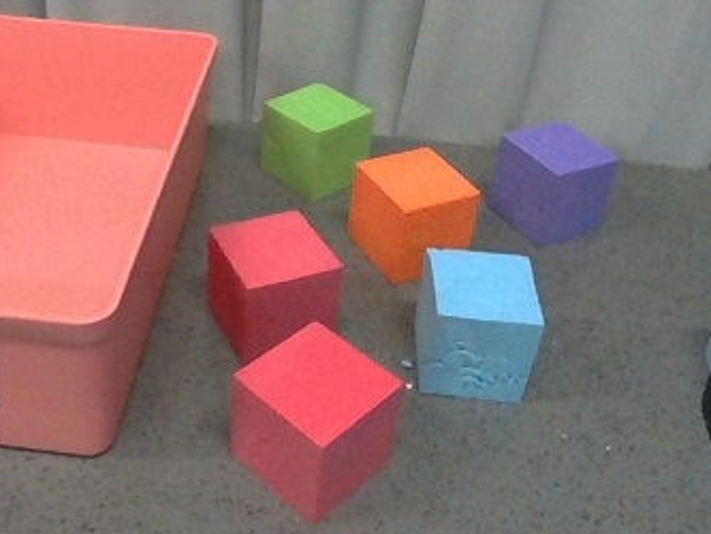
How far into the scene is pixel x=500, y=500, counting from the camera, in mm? ~441 millimeters
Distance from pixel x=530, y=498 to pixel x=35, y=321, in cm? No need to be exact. ~26 centimeters
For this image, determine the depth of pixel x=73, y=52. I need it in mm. ~618 millimeters
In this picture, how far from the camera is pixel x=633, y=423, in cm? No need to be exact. ~50 centimeters
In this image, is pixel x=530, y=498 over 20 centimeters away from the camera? yep
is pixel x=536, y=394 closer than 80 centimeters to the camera yep
